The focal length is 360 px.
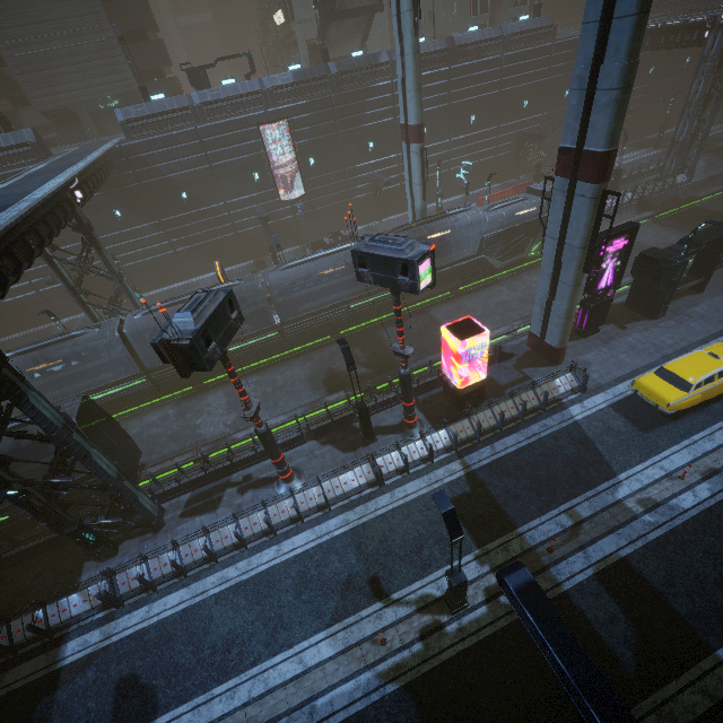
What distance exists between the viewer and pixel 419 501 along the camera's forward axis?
1488 cm

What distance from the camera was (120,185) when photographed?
30.1 meters

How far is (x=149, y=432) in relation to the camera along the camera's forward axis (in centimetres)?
2216

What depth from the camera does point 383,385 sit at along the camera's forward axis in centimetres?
2155

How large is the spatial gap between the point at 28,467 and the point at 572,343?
2692 centimetres

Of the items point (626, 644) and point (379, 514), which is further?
point (379, 514)

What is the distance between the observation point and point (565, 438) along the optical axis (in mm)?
15930

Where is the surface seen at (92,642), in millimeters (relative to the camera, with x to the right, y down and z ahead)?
(-9619, 10023, 12906)

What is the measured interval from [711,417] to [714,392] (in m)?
1.19

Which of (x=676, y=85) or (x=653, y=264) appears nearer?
(x=653, y=264)

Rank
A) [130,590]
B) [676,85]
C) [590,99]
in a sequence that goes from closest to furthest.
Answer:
[590,99]
[130,590]
[676,85]

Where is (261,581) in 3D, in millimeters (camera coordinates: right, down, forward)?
(-3740, 8220, 13523)

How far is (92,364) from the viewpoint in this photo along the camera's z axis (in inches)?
803

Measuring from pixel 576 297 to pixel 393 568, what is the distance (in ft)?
46.5

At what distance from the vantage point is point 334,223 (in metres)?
38.7

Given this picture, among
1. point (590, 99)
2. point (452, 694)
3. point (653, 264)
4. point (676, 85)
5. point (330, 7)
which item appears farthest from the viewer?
point (676, 85)

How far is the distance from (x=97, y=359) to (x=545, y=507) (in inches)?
965

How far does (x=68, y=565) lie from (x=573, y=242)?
83.2 ft

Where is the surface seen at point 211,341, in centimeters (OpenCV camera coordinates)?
(-432, -57, 1042)

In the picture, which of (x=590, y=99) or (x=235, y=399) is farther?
(x=235, y=399)

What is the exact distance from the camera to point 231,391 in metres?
23.8

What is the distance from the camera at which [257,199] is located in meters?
34.4

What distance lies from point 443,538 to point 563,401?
8.99m
